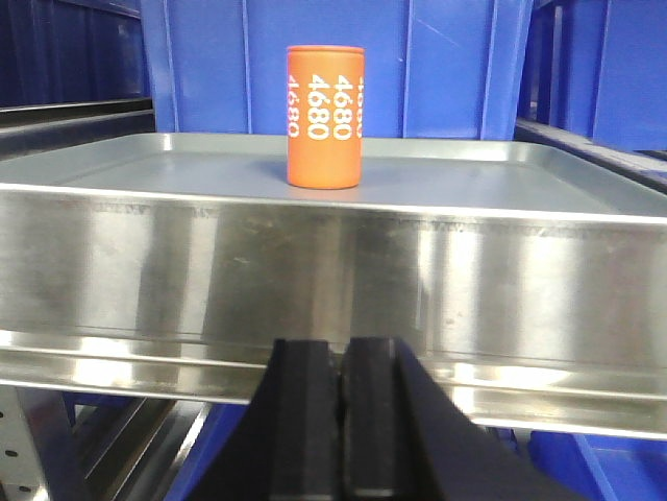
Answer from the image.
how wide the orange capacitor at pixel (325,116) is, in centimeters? 4.4 centimeters wide.
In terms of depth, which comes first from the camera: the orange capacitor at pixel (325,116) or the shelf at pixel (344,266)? The shelf is the nearer one.
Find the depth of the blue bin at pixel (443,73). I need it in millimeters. I'd say 437 millimeters.
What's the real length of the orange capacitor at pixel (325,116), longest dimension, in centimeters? close to 8.1 centimeters
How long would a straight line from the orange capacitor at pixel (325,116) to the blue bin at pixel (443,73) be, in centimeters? Approximately 18.9 centimeters.
